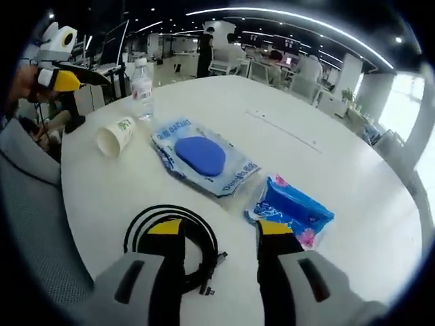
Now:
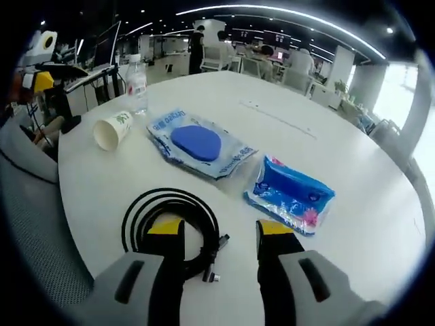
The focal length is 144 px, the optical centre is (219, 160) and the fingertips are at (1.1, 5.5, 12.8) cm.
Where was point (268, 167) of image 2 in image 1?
[270, 187]
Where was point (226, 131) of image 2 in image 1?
[231, 144]
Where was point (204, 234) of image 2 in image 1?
[203, 251]
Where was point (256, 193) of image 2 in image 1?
[257, 212]
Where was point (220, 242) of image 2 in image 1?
[218, 259]
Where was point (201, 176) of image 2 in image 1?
[204, 192]
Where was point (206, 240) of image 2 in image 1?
[205, 257]
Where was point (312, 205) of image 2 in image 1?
[310, 226]
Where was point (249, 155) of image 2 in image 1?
[252, 172]
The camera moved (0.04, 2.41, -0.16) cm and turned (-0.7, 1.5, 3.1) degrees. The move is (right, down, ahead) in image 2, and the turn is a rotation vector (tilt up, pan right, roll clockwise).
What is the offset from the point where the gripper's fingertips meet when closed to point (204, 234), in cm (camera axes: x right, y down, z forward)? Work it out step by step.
Match in image 1: (203, 251)
Lens distortion: too large to triangulate
Estimated depth: about 14.8 cm
Right of the camera: about -1.8 cm
Down from the camera: about 8.5 cm
Offset = (right, down, depth) - fingertips = (-1.8, 8.5, 14.8) - (1.1, 5.5, 12.8) = (-2.9, 3.0, 2.0) cm
Is that point where the fingertips would close? no
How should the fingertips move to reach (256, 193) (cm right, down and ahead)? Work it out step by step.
Match in image 1: (257, 212)
Lens distortion: too large to triangulate
Estimated depth: about 20.2 cm
Right of the camera: about 5.4 cm
Down from the camera: about 4.8 cm
Offset = (right, down, depth) - fingertips = (5.4, 4.8, 20.2) - (1.1, 5.5, 12.8) = (4.3, -0.7, 7.4) cm
Is that point where the fingertips would close? no
